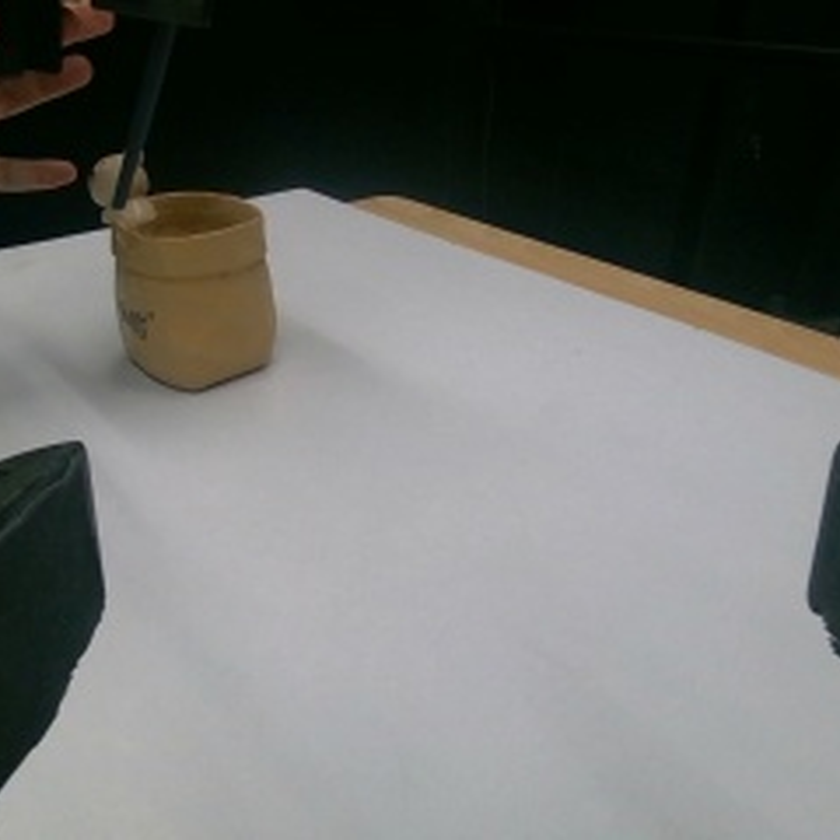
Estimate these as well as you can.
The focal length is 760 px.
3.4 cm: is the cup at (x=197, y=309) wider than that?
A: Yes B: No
A
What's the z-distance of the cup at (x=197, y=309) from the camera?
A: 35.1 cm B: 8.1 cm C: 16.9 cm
A
